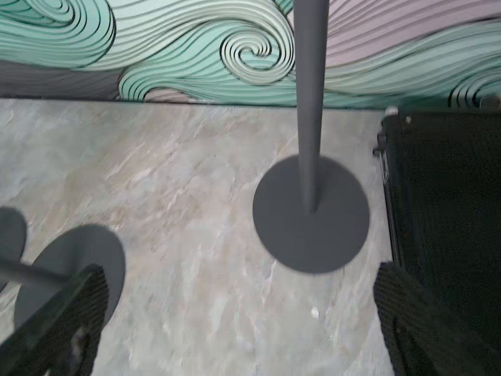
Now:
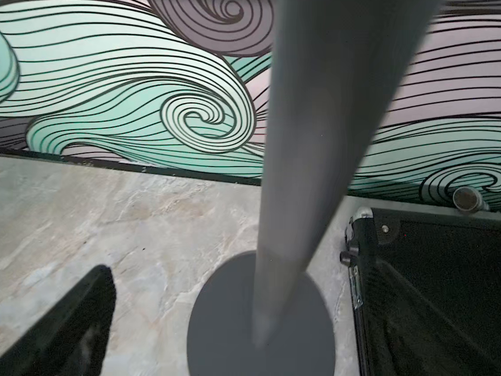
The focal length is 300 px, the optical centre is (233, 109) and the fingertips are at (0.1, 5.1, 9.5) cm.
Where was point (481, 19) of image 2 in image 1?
out of view
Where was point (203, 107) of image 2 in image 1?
[253, 41]
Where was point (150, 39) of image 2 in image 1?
out of view
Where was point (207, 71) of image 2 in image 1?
[256, 7]
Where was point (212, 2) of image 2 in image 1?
out of view
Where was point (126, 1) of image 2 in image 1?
out of view
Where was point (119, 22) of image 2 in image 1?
out of view
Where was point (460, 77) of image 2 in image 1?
out of view
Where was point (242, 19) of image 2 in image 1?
out of view
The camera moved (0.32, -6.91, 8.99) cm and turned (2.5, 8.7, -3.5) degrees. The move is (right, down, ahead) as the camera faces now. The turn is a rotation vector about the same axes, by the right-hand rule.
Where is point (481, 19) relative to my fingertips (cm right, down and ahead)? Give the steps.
Match in image 1: out of view, so can't triangulate
Estimated depth ≈ 22.3 cm
Right of the camera ≈ 18.4 cm
Down from the camera ≈ -6.2 cm
Offset = (right, down, depth) − fingertips = (18.4, -6.2, 22.3) − (0.1, 5.1, 9.5) = (18.3, -11.3, 12.8) cm
Would the fingertips close on that exact spot? no
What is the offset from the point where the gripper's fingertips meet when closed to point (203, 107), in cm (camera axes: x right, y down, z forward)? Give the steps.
Match in image 1: (253, 41)
Lens distortion: small, but non-square pixels can throw off triangulation
Estimated depth ≈ 34.2 cm
Right of the camera = (x − centre x) × depth / focal length = (203 − 233) × 34.2 / 300 = -3.4 cm
Down from the camera = (y − centre y) × depth / focal length = (107 − 109) × 34.2 / 300 = -0.2 cm
Offset = (right, down, depth) − fingertips = (-3.4, -0.2, 34.2) − (0.1, 5.1, 9.5) = (-3.5, -5.3, 24.7) cm
Would the fingertips close on that exact spot? no
